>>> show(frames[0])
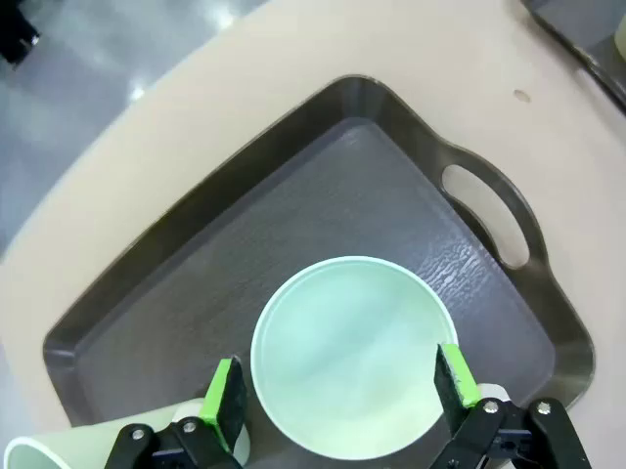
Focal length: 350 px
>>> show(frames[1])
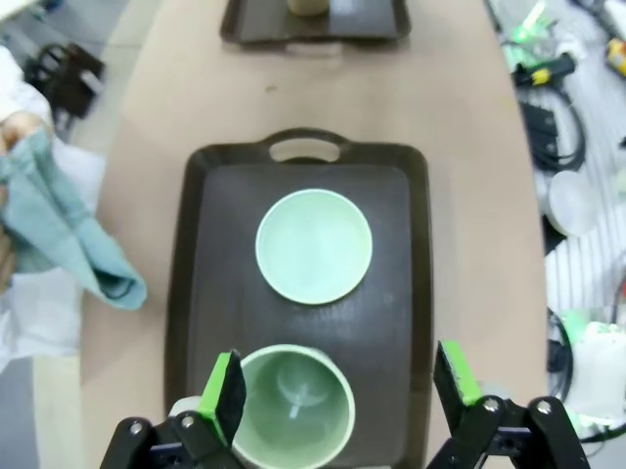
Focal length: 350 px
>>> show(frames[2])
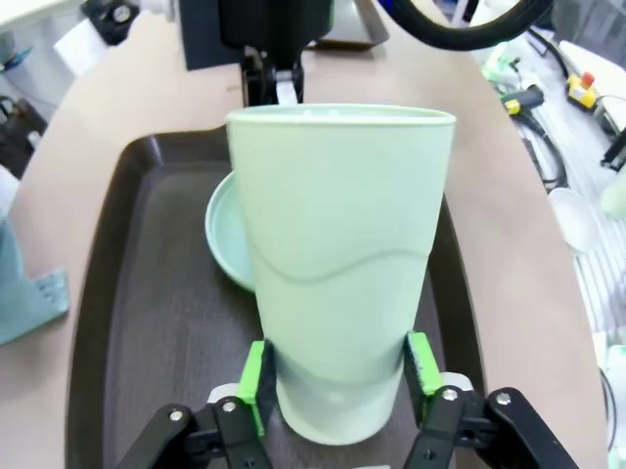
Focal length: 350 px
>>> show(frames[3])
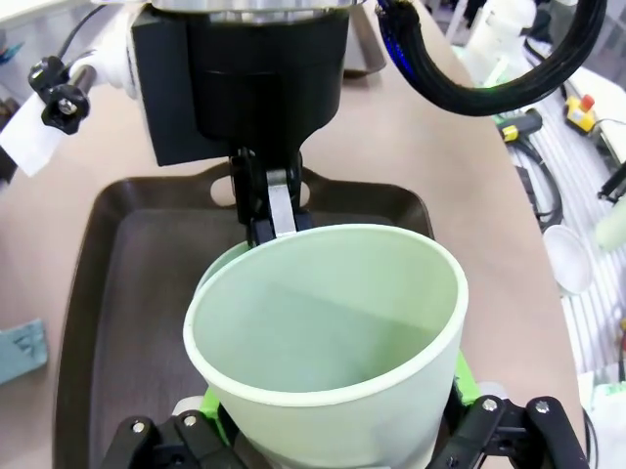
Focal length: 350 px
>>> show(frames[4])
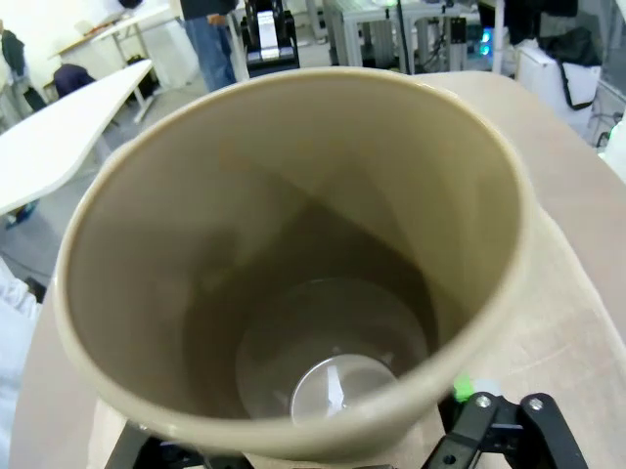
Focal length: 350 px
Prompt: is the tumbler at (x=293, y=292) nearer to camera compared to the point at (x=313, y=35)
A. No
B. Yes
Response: B

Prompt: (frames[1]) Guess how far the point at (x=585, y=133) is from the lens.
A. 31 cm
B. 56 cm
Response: B

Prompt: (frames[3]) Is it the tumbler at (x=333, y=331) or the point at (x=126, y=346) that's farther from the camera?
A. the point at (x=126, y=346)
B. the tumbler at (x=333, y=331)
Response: A

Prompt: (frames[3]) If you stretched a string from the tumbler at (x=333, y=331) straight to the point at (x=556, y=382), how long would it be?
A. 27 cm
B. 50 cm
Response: A

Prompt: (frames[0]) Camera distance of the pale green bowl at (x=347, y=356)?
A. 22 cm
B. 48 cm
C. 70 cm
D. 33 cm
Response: A

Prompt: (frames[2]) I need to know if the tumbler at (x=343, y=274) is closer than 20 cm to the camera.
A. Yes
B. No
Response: A

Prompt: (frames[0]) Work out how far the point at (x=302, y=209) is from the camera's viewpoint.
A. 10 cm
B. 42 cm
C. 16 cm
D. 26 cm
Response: D

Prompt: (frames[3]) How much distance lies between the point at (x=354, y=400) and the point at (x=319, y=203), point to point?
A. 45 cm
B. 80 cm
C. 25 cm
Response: C

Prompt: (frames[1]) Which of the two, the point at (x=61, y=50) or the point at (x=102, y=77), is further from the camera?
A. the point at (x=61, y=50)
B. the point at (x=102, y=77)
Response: B

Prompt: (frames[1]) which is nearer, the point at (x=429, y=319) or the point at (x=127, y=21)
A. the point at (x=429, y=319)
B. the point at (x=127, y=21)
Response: A

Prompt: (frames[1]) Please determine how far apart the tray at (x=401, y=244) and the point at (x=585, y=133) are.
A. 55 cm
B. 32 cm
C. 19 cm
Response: A

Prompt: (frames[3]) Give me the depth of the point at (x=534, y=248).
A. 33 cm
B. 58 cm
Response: A

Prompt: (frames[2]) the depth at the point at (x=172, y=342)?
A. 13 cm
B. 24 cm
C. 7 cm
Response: B

